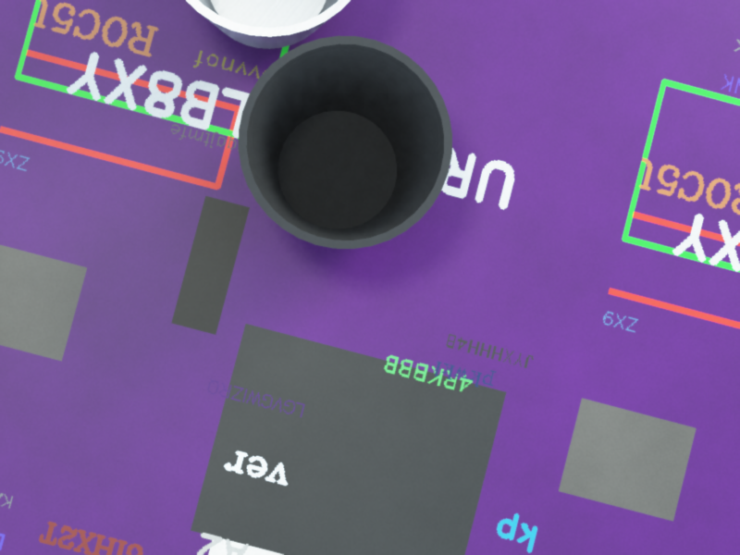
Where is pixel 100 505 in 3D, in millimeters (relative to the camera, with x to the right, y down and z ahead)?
(-106, 90, 758)

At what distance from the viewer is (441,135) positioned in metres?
0.689

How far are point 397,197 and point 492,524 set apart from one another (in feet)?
0.444

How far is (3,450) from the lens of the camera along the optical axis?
75.7cm

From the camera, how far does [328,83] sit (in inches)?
28.79

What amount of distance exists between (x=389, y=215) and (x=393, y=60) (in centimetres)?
6.7

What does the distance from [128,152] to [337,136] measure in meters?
0.083

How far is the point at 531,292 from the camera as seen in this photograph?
2.532 ft

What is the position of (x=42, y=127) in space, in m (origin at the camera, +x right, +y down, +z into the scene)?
(-0.130, -0.060, 0.766)

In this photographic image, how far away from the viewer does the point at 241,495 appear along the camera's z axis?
2.496 feet

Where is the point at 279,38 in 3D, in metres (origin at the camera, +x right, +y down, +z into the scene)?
(-0.033, -0.087, 0.702)

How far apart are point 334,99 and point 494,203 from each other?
78 mm

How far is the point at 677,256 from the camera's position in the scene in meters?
0.776

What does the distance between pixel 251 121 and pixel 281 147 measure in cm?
7.8

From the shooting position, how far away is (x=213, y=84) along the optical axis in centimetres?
77.1

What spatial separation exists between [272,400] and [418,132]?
0.125m

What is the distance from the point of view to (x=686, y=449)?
0.771m

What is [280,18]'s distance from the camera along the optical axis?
770mm
